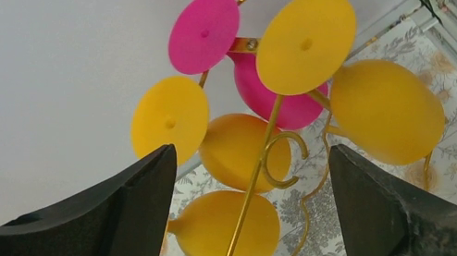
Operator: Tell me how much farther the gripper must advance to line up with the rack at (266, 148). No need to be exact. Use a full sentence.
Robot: The forward distance from the fingertips along the gripper's axis to the rack at (266, 148) is 0.05 meters.
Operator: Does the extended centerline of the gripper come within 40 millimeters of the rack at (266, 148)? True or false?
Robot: false
